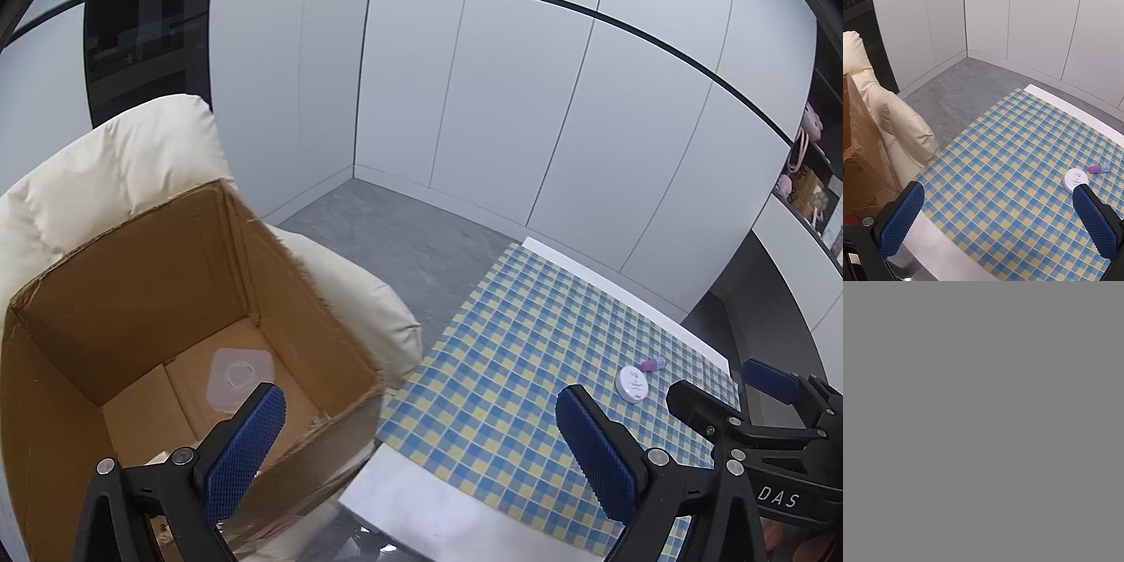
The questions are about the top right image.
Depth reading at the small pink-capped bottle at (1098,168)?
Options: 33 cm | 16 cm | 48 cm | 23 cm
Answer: 33 cm
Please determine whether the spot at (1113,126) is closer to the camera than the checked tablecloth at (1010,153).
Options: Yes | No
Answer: No
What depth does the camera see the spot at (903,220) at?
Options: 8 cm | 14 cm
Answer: 8 cm
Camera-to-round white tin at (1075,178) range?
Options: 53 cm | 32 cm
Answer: 32 cm
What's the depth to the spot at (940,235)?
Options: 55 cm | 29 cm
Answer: 29 cm
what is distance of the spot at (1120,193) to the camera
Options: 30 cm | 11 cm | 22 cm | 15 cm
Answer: 30 cm
